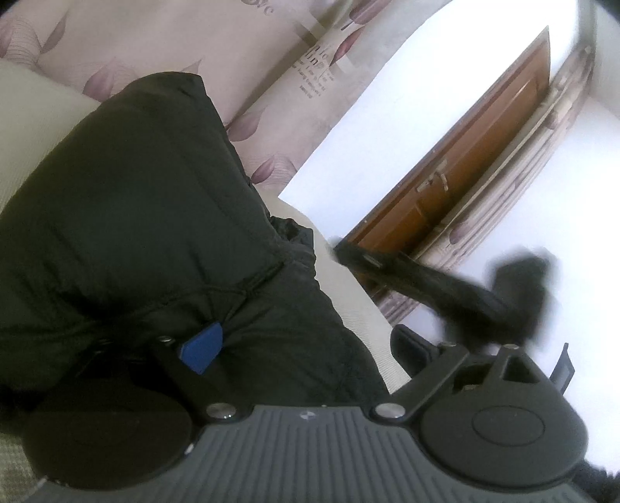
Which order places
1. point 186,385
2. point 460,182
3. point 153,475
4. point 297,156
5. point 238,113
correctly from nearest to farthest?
point 153,475
point 186,385
point 238,113
point 297,156
point 460,182

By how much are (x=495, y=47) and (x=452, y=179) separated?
638mm

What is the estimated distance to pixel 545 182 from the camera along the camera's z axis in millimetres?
1237

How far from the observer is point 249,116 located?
0.529 meters

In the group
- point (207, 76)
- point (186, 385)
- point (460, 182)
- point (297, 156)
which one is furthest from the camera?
point (460, 182)

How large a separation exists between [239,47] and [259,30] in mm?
52

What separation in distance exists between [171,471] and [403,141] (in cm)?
98.7

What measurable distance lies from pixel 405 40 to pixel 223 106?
49.9 cm

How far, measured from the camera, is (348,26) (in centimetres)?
42.0

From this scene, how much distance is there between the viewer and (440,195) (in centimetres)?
116.0

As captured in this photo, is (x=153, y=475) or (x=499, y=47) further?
(x=499, y=47)

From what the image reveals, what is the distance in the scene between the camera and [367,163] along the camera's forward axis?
852 millimetres

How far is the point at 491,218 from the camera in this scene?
1.276 m

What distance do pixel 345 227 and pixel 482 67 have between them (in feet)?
2.787

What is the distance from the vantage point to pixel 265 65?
486mm

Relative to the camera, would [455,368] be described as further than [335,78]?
No

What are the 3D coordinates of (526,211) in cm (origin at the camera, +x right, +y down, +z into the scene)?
(128.7, -27.2, 130.0)

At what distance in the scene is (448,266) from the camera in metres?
1.348

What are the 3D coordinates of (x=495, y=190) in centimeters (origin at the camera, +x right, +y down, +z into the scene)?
(92.2, -32.6, 115.7)

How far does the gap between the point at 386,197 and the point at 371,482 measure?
105.7 cm

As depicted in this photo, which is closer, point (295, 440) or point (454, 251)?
point (295, 440)

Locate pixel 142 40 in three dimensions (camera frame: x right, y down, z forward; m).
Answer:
(-0.282, -0.374, 0.324)

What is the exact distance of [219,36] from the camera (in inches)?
15.58
